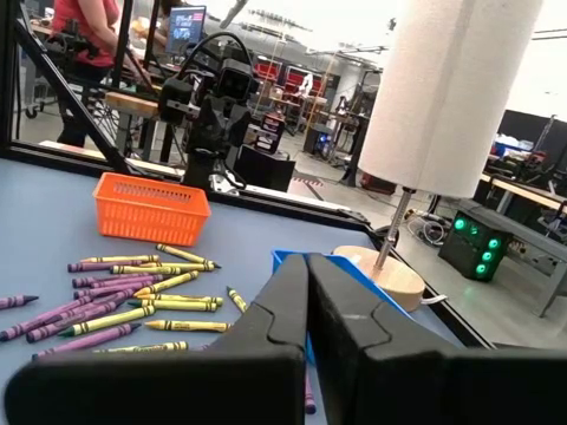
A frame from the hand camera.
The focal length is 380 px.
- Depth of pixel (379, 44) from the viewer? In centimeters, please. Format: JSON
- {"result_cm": 403.9}
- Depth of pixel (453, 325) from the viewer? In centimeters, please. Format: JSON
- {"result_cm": 52.2}
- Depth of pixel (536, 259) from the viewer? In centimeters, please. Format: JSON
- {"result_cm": 350.9}
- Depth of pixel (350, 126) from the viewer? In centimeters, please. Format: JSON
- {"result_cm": 405.0}
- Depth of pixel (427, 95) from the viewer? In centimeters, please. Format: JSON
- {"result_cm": 46.2}
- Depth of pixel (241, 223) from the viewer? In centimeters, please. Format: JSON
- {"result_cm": 70.6}
